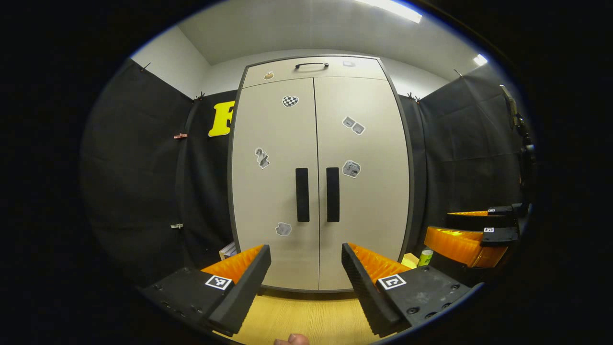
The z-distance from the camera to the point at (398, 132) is 14 in.
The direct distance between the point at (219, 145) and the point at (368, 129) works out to 38 in.
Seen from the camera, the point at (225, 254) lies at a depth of 19 in.
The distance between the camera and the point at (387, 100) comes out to 15 in.
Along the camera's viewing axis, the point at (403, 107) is 39 in out.
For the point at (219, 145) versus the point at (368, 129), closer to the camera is the point at (368, 129).
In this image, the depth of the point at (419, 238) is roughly 37 in.
